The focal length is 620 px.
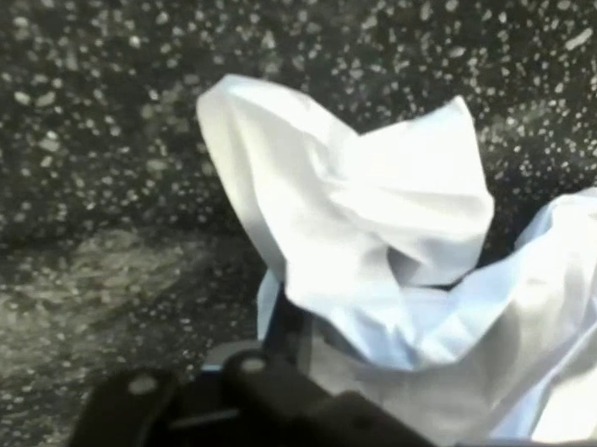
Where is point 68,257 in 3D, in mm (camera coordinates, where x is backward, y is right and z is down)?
(-157, -55, 8)

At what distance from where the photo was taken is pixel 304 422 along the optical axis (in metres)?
0.09

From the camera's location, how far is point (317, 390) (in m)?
0.10

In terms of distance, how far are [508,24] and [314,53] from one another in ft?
0.14

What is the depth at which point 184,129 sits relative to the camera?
14.0 cm

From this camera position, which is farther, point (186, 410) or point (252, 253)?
point (252, 253)

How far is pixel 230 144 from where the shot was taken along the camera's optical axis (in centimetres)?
13.9

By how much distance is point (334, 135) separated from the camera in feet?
0.46

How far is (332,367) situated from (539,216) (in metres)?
0.07

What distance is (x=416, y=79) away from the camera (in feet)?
0.46

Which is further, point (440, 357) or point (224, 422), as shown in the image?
point (440, 357)

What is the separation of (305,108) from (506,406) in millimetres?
92

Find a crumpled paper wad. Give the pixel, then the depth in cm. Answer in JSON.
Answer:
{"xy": [399, 223], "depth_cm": 14.3}

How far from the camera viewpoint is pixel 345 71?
136 mm

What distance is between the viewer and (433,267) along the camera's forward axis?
15.3 cm

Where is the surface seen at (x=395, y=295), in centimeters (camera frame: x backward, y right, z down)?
(-15.0, 2.4, 1.8)

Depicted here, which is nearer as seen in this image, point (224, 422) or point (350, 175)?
point (224, 422)
